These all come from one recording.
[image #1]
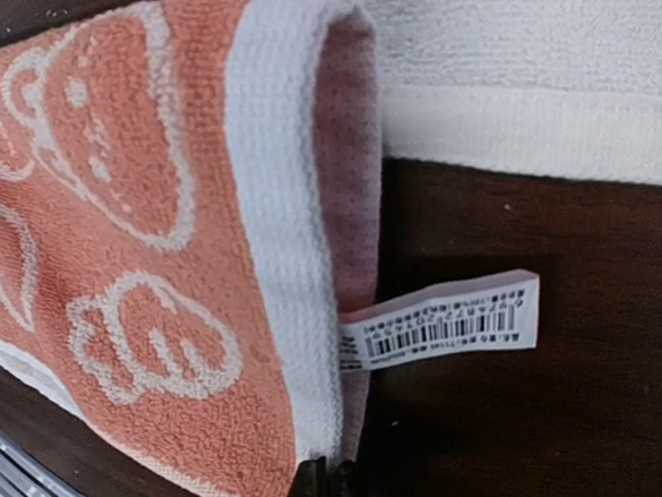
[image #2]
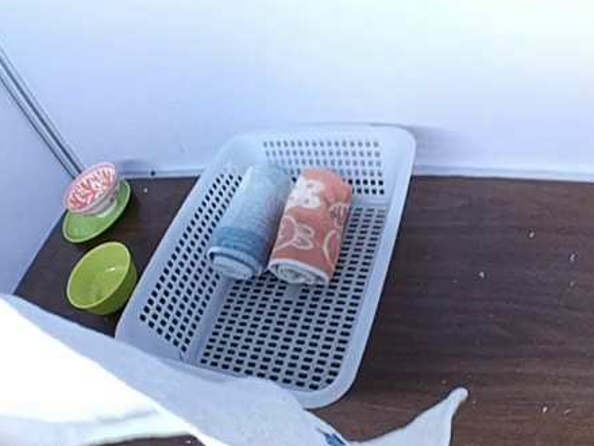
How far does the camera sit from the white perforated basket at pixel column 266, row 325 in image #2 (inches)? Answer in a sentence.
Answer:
The white perforated basket at pixel column 266, row 325 in image #2 is at a depth of 20.6 inches.
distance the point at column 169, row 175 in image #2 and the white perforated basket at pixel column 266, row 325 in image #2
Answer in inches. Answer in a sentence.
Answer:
The white perforated basket at pixel column 266, row 325 in image #2 lies at a distance from the point at column 169, row 175 in image #2 of about 16.7 inches.
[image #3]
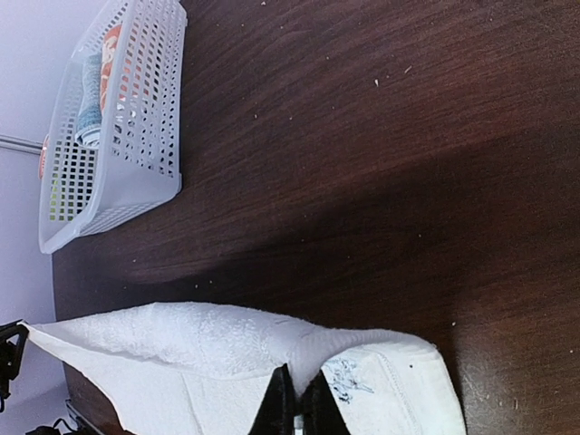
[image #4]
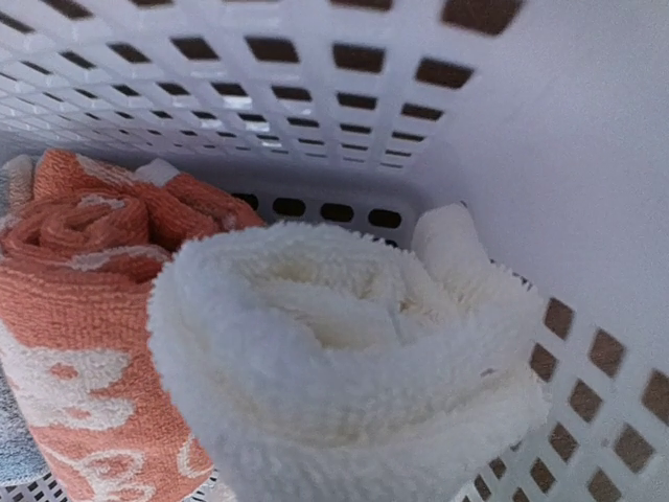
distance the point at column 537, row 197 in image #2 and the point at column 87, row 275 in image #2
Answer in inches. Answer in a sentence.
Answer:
The actual distance between the point at column 537, row 197 in image #2 and the point at column 87, row 275 in image #2 is close to 25.5 inches.
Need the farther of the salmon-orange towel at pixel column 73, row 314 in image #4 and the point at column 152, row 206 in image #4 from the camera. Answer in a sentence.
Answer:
Comparing the salmon-orange towel at pixel column 73, row 314 in image #4 with the point at column 152, row 206 in image #4, the object at greater depth is the point at column 152, row 206 in image #4.
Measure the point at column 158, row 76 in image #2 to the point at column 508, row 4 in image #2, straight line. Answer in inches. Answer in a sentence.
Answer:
A string stretched from the point at column 158, row 76 in image #2 to the point at column 508, row 4 in image #2 would measure 19.8 inches.
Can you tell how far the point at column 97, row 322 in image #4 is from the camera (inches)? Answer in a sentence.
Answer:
From the lens, the point at column 97, row 322 in image #4 is about 2.2 inches away.
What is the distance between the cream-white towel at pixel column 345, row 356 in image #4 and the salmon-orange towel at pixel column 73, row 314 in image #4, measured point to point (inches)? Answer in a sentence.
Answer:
The cream-white towel at pixel column 345, row 356 in image #4 and the salmon-orange towel at pixel column 73, row 314 in image #4 sit about 2.0 inches from each other.
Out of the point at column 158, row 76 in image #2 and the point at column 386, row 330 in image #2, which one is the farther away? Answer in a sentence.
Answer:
Between the point at column 158, row 76 in image #2 and the point at column 386, row 330 in image #2, the one lying at greater depth is the point at column 158, row 76 in image #2.
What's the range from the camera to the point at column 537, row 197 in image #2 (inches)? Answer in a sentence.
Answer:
The estimated depth of the point at column 537, row 197 in image #2 from the camera is 21.1 inches.
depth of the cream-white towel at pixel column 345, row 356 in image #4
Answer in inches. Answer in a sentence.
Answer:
The distance from the camera to the cream-white towel at pixel column 345, row 356 in image #4 is 2.3 inches.
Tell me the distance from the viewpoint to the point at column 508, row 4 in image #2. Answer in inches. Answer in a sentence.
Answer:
The scene depth at the point at column 508, row 4 in image #2 is 16.7 inches.
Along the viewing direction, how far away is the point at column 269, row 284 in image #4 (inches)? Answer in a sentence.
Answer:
The distance from the camera to the point at column 269, row 284 in image #4 is 2.6 inches.
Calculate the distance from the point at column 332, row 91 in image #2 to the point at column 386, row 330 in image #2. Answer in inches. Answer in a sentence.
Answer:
As the crow flies, the point at column 332, row 91 in image #2 to the point at column 386, row 330 in image #2 is 12.5 inches.
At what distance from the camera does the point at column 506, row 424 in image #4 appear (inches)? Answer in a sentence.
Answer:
The range from the camera to the point at column 506, row 424 in image #4 is 2.4 inches.
